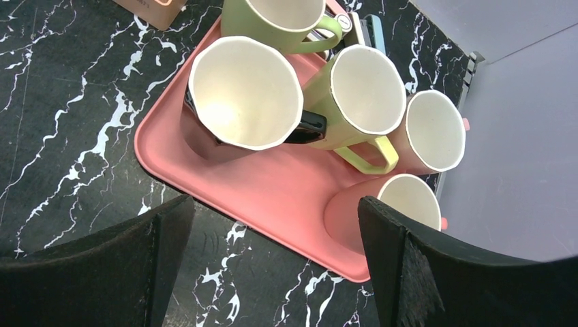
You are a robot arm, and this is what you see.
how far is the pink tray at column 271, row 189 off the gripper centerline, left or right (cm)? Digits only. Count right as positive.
-1.0
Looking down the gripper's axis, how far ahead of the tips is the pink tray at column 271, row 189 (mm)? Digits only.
106
